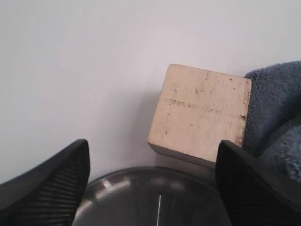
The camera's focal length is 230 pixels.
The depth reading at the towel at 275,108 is 21.3 cm.
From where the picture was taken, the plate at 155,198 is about 24.9 cm away.
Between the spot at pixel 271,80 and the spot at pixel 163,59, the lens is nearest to the spot at pixel 271,80.
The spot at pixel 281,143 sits 16.4 cm from the camera.
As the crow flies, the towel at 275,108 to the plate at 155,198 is 15.0 cm.
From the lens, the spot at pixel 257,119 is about 20.6 cm away.
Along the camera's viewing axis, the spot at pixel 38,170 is 8.3 cm out.
